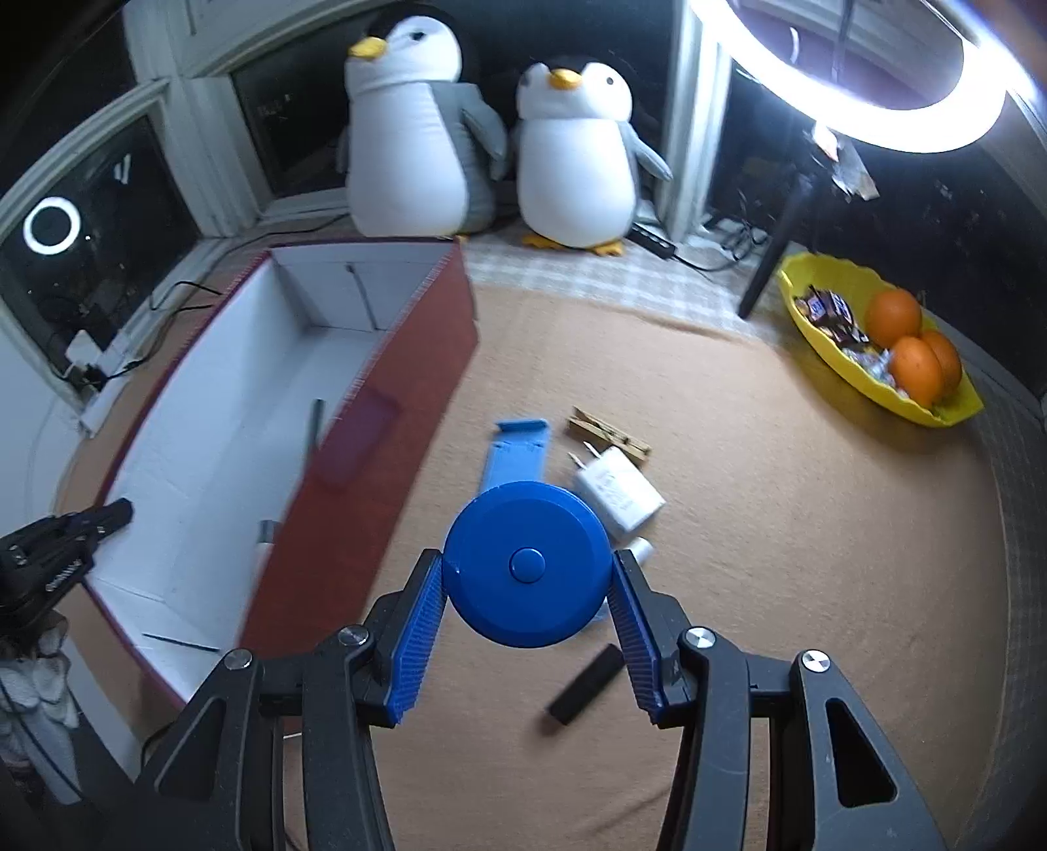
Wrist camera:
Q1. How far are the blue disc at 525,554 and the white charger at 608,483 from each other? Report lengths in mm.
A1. 135

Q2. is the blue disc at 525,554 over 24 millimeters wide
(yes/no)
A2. yes

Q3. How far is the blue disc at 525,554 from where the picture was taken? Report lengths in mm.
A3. 109

